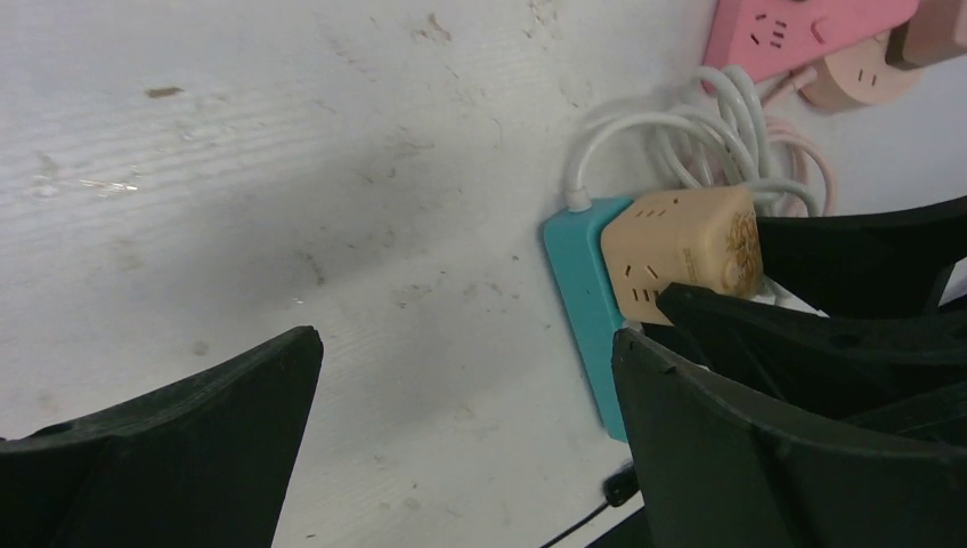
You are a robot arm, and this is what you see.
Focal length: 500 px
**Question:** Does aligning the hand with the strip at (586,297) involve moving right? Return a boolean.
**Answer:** true

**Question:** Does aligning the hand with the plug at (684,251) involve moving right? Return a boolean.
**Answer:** true

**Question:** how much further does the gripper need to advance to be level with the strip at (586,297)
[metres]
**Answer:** approximately 0.089 m

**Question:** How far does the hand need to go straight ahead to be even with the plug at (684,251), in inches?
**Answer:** approximately 2.8 in

